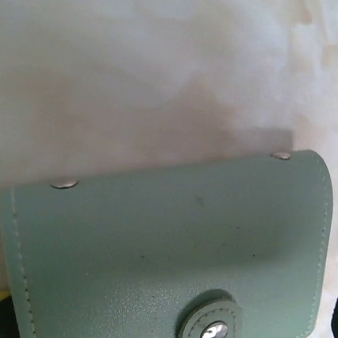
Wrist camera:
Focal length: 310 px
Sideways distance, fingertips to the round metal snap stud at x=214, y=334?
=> 1.1 centimeters to the right, more or less.
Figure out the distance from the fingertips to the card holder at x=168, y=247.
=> It's 2.2 centimeters.
